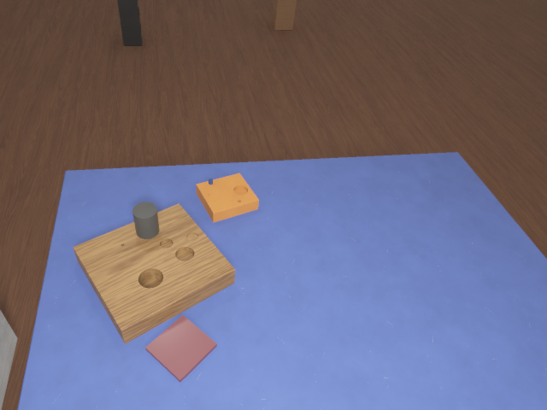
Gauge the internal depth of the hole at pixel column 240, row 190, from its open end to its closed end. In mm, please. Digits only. 9
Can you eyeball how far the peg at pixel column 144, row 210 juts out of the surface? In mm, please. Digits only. 54
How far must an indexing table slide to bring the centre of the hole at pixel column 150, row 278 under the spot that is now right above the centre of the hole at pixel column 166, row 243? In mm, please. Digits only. 79
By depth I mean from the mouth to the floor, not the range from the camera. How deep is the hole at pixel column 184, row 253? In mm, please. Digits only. 15
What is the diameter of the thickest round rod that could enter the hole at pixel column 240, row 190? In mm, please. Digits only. 31
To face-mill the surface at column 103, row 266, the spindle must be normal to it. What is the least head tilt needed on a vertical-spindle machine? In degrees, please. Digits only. 0
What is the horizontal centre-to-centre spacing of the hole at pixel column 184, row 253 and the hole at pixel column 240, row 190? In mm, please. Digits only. 216
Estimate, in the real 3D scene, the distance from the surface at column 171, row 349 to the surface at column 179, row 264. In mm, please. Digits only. 146
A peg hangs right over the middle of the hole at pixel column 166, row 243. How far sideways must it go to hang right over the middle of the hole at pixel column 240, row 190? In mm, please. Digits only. 216
